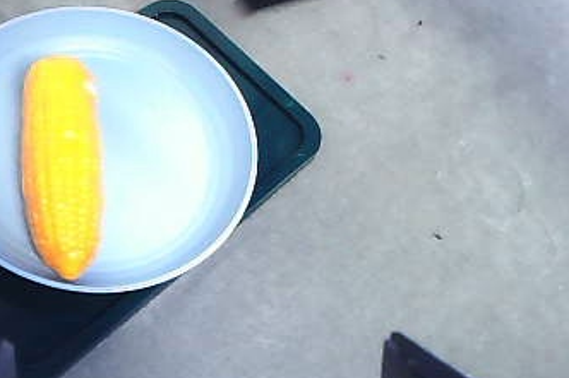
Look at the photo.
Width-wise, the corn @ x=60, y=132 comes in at 4.4 cm.
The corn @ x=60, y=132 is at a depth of 45.4 cm.
